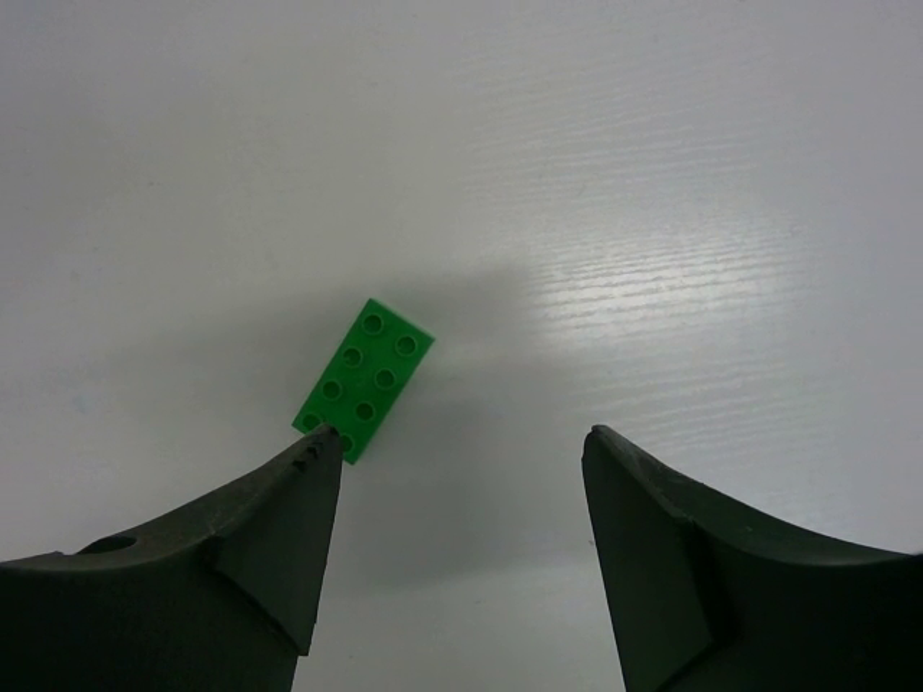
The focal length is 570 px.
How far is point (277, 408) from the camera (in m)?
0.245
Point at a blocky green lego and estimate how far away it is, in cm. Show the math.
Position in the image: (382, 349)
Edge pixels: (331, 361), (394, 401)
Size in the image = √((394 - 331)² + (401 - 361)²) = 75 px
Physical size ≈ 3.0 cm
Distance = focal length × physical size / size in the image = 570 × 3.0 / 75 = 22.8 cm
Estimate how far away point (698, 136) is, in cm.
22.7
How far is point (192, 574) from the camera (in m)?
0.069
